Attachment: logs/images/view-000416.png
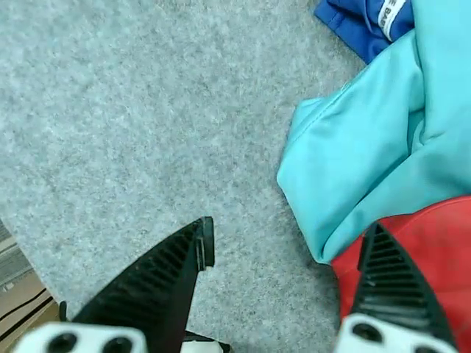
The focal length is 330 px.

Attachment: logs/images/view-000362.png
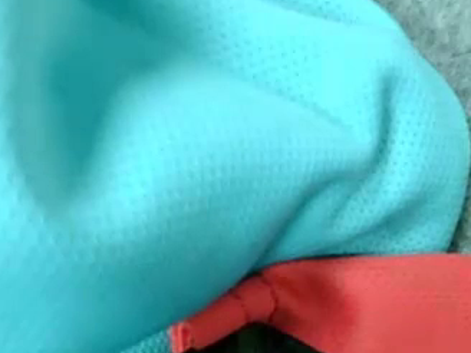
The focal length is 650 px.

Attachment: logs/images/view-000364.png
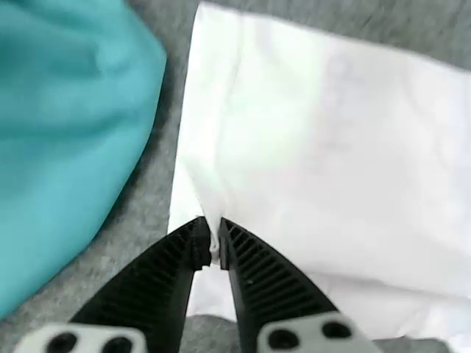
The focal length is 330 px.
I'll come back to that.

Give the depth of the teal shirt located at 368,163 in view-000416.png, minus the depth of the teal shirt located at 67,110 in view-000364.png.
5.4 centimetres

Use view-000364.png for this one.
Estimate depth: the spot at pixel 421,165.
18.0 centimetres

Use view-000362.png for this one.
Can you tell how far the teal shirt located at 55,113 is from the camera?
10.6 centimetres

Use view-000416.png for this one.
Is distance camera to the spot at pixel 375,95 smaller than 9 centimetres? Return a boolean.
false

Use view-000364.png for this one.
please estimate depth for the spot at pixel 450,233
18.0 centimetres

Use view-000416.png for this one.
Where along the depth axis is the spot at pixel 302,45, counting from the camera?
22.1 centimetres

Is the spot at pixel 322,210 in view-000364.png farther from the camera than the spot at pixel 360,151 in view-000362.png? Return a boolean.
true

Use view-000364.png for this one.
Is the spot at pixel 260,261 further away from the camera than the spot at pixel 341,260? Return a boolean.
false

